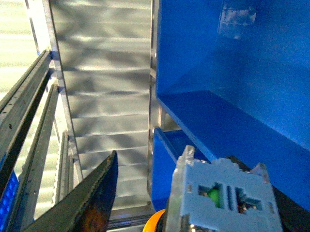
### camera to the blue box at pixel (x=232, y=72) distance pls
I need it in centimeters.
50.1 centimeters

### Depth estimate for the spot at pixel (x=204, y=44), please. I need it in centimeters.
52.1 centimeters

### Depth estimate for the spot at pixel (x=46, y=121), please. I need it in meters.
0.748 meters

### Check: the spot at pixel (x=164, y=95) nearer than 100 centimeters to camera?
Yes

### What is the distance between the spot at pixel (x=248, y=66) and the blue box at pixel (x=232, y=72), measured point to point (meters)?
0.050 meters

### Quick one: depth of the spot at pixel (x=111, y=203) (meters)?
0.086 meters

